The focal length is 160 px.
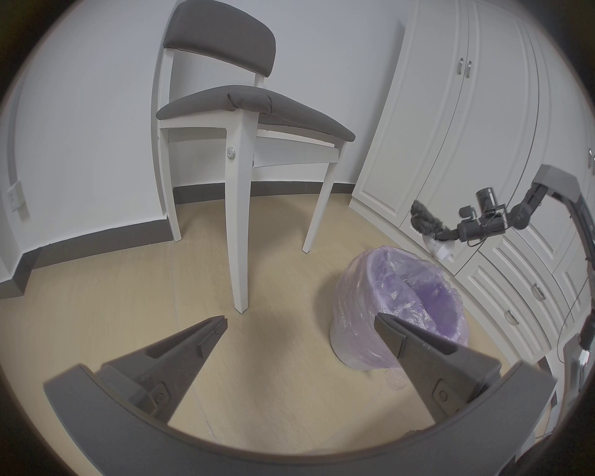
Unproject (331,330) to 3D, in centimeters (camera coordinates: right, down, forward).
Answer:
(8.9, 23.6, 37.4)

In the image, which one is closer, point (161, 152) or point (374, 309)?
point (374, 309)

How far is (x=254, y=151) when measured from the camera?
176 millimetres

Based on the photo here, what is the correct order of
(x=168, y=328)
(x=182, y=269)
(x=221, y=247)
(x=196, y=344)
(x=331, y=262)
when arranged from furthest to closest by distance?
(x=331, y=262) → (x=221, y=247) → (x=182, y=269) → (x=168, y=328) → (x=196, y=344)

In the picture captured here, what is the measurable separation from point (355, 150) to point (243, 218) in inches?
47.15

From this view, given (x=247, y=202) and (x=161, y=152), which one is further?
(x=161, y=152)

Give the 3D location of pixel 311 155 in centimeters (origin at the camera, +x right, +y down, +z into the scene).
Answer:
(3.0, -16.1, 28.9)

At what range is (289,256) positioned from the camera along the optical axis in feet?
1.931

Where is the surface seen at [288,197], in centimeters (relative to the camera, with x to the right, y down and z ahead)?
(-5.4, -26.1, 99.7)

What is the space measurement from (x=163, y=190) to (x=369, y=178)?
103.5 cm

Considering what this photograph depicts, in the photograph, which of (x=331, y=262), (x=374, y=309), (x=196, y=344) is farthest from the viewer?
(x=331, y=262)

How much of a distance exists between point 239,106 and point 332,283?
0.525m

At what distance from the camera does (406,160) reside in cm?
70.1

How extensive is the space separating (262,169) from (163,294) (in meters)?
0.755

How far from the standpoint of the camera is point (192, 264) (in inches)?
17.79

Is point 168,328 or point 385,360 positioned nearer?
point 385,360

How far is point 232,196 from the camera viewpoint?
7.71 inches

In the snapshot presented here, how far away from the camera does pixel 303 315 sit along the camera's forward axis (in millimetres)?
416

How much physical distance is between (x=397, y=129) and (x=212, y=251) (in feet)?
3.531

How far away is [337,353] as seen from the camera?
0.329m

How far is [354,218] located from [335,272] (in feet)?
1.750

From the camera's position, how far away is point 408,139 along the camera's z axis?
25.83 inches

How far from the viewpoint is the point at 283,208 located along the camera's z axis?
0.865 metres
